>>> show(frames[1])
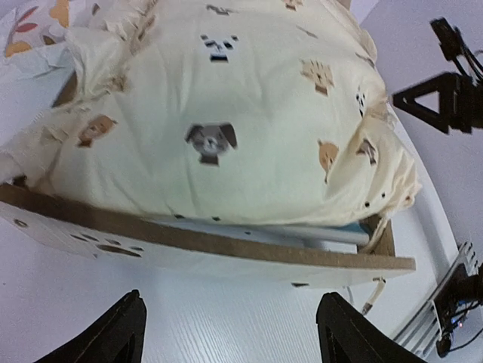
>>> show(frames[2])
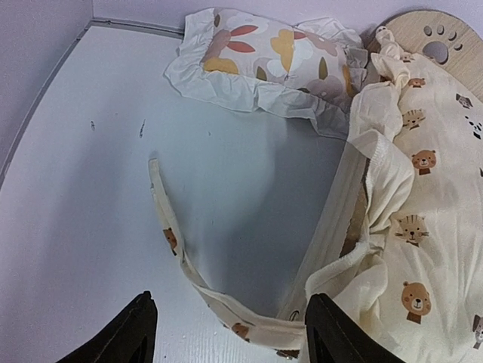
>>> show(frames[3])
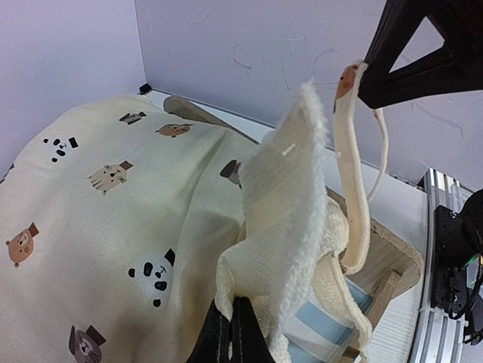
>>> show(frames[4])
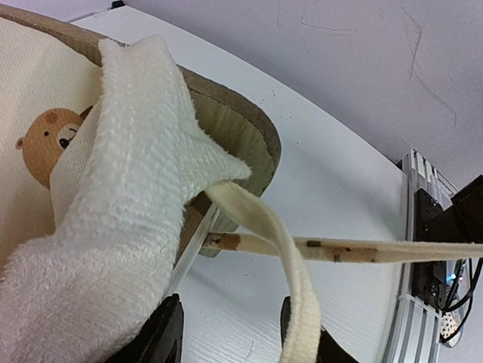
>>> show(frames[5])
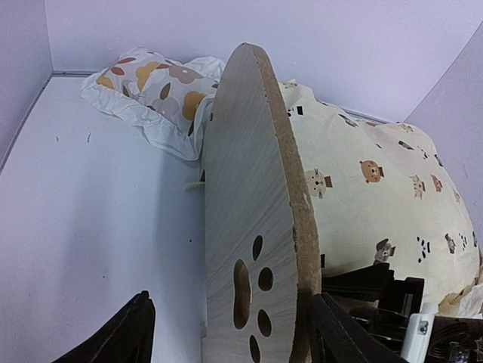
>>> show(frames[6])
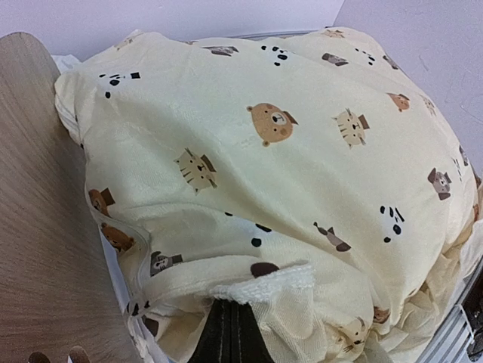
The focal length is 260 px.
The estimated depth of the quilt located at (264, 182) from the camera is 0.150 m.
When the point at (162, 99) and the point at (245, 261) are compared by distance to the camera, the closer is the point at (245, 261).
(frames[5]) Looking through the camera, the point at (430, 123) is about 0.706 m away.
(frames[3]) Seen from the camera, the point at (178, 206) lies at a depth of 0.148 m.
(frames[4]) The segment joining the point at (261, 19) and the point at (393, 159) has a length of 0.367 m.
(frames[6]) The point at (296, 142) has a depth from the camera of 0.162 m.
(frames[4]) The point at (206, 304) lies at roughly 0.192 m from the camera.
